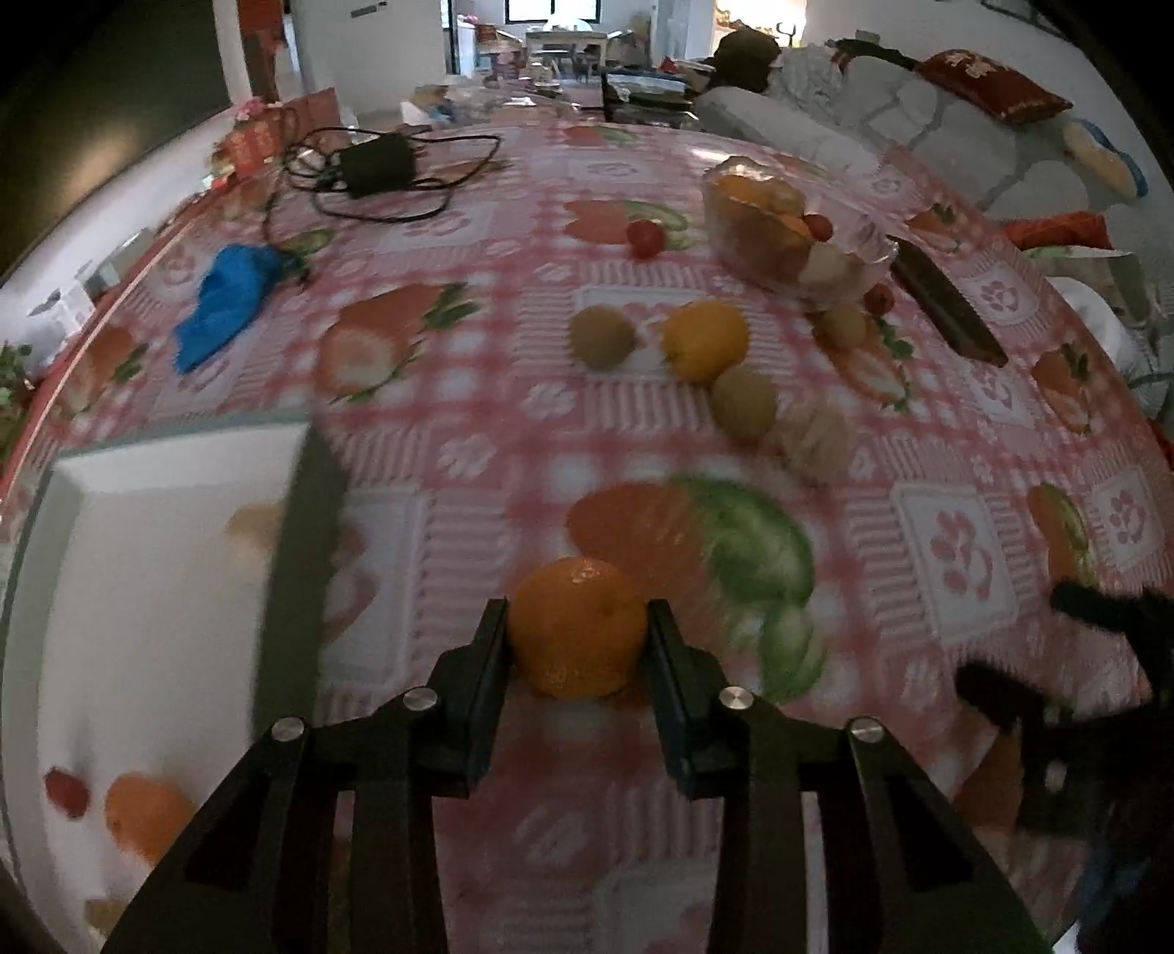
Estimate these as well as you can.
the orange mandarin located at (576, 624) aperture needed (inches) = 1.3
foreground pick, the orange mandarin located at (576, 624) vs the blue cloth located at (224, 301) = orange mandarin
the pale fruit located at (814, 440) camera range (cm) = 16.4
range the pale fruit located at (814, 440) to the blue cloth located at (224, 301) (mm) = 334
